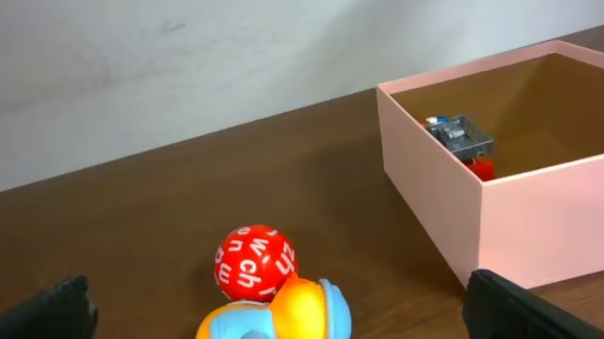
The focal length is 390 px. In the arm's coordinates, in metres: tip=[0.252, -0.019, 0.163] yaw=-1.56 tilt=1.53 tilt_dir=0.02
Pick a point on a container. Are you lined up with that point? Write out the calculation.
Container: at (570, 208)
Going straight down, the gripper lands: below the image
Offset right in the image ~ 0.155 m
Offset up in the image ~ 0.121 m
Image right, in the arm's axes = (cos(yaw), sin(yaw)) = (cos(-1.56), sin(-1.56)) = (0.011, -1.000)
Image up, in the arm's axes = (-sin(yaw), cos(yaw)) = (1.000, 0.011)
Move = offset right * image right + offset up * image up = 0.155 * (0.011, -1.000) + 0.121 * (1.000, 0.011) = (0.123, -0.154) m
Target = tip + move = (0.252, -0.019) + (0.123, -0.154) = (0.375, -0.173) m
Length of the move = sqrt(0.123**2 + (-0.154)**2) = 0.197 m
Lined up (within 0.02 m)? 0.197 >= 0.02, so no
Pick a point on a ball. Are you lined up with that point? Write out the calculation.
Ball: at (255, 262)
Going straight down, the gripper lands: below the image
Offset right in the image ~ -0.047 m
Offset up in the image ~ 0.147 m
Image right, in the arm's axes = (cos(yaw), sin(yaw)) = (cos(-1.56), sin(-1.56)) = (0.011, -1.000)
Image up, in the arm's axes = (-sin(yaw), cos(yaw)) = (1.000, 0.011)
Move = offset right * image right + offset up * image up = -0.047 * (0.011, -1.000) + 0.147 * (1.000, 0.011) = (0.146, 0.049) m
Target = tip + move = (0.252, -0.019) + (0.146, 0.049) = (0.398, 0.030) m
Length of the move = sqrt(0.146**2 + 0.049**2) = 0.154 m
Lined up (within 0.02 m)? 0.154 >= 0.02, so no
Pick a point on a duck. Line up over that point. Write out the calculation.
Duck: at (271, 328)
Going straight down, the gripper lands: below the image
Offset right in the image ~ -0.036 m
Offset up in the image ~ 0.096 m
Image right, in the arm's axes = (cos(yaw), sin(yaw)) = (cos(-1.56), sin(-1.56)) = (0.011, -1.000)
Image up, in the arm's axes = (-sin(yaw), cos(yaw)) = (1.000, 0.011)
Move = offset right * image right + offset up * image up = -0.036 * (0.011, -1.000) + 0.096 * (1.000, 0.011) = (0.096, 0.037) m
Target = tip + move = (0.252, -0.019) + (0.096, 0.037) = (0.348, 0.018) m
Length of the move = sqrt(0.096**2 + 0.037**2) = 0.103 m
Lined up to begin with (within 0.02 m)? 0.103 >= 0.02, so no
